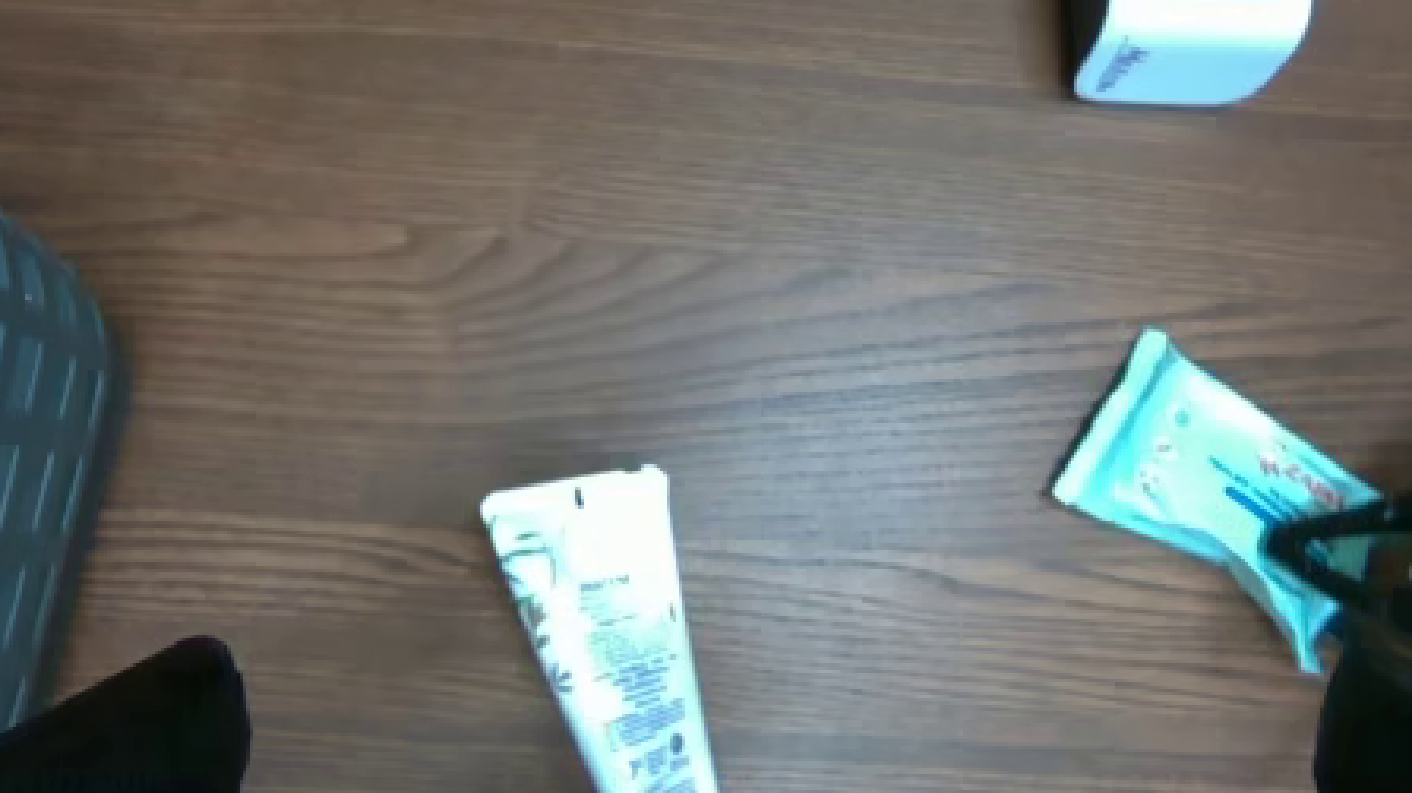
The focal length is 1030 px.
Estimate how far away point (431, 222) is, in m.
0.43
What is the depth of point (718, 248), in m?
0.44
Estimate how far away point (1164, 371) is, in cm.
44.1
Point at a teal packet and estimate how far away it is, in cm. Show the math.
Location: (1192, 472)
Opposite edges: (1194, 555), (1282, 428)
Size in pixels = sqrt((1282 - 1194)^2 + (555 - 428)^2) = 155 px
Real size ≈ 6.6 cm
Depth = focal length * real size / size in pixels = 1030 * 6.6 / 155 = 43.9 cm
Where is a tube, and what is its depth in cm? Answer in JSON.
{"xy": [582, 526], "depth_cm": 38.5}
